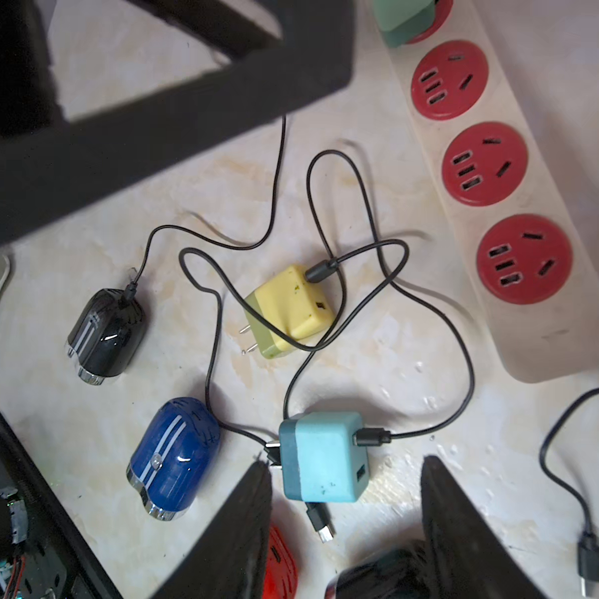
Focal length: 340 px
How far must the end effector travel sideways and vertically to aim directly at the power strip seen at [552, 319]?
87 mm right, 14 mm up.

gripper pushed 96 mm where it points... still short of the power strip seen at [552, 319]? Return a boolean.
False

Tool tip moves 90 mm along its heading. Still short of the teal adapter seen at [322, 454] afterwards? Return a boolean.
False

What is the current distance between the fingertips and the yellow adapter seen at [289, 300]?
120 mm.

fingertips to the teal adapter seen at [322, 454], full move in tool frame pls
13 mm left, 72 mm down, 65 mm forward.

